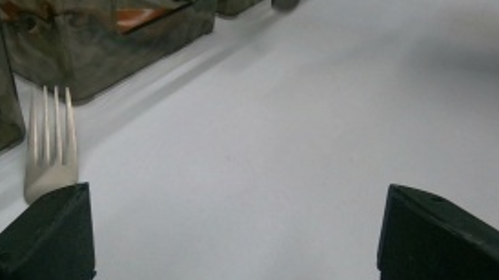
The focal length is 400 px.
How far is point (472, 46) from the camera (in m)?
0.35
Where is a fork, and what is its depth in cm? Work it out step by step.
Location: (51, 146)
Opposite edges: (28, 144), (77, 144)
Span in the image = 77 - 28 = 49 px
True span ≈ 2.5 cm
Depth = focal length × true span / span in the image = 400 × 2.5 / 49 = 20.4 cm
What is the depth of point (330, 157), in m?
0.22
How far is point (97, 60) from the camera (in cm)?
22.6
